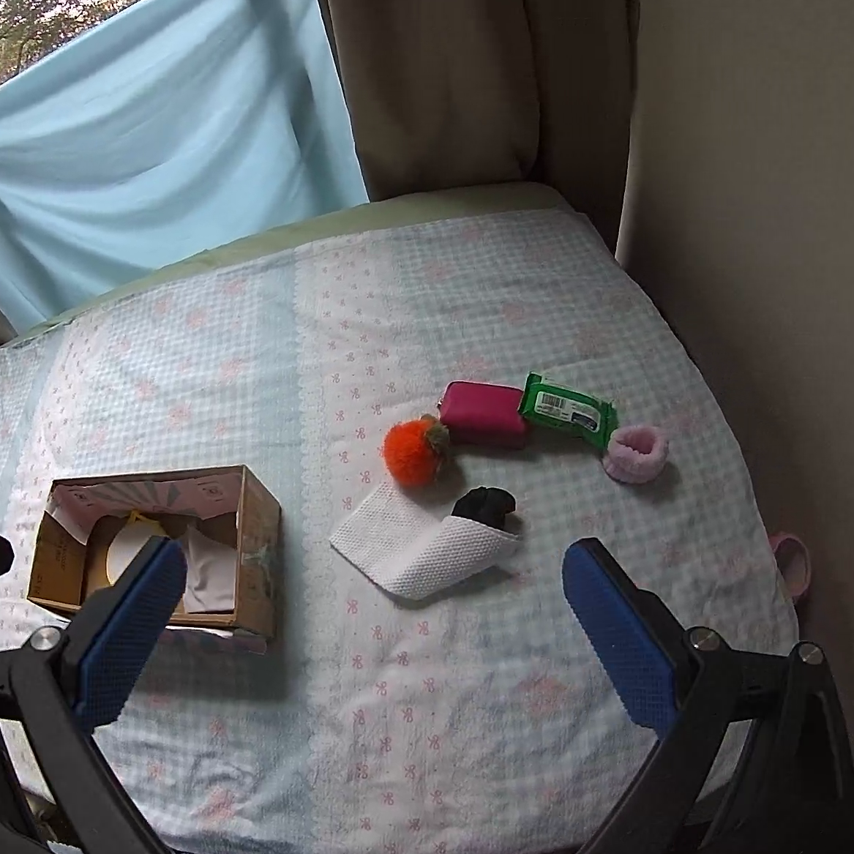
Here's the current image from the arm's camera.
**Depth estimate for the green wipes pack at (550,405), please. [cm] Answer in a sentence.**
In this image, the depth of the green wipes pack at (550,405) is roughly 46.8 cm.

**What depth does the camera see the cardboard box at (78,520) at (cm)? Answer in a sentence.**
The estimated depth of the cardboard box at (78,520) from the camera is 52.2 cm.

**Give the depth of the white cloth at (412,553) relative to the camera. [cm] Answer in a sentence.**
The z-distance from the camera to the white cloth at (412,553) is 44.3 cm.

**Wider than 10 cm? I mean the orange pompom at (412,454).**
no

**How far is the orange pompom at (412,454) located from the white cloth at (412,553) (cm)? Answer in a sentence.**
The segment joining the orange pompom at (412,454) and the white cloth at (412,553) has a length of 10.3 cm.

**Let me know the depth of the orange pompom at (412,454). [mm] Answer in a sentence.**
The orange pompom at (412,454) lies at roughly 471 mm from the camera.

